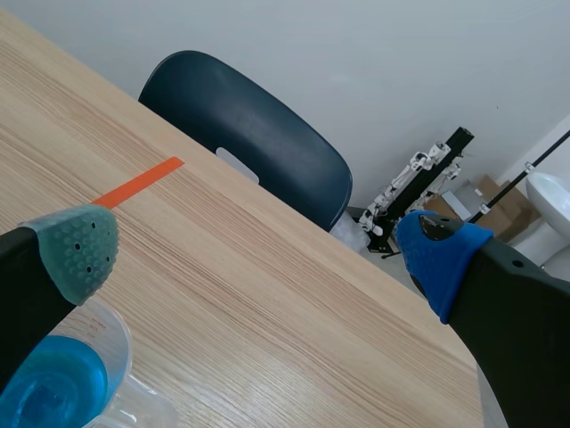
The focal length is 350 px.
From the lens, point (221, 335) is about 0.362 m away.
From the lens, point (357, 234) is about 1.884 m away.
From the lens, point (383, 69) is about 1.386 m away.
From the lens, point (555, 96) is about 1.789 m away.
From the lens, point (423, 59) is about 1.398 m away.
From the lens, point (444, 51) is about 1.395 m away.
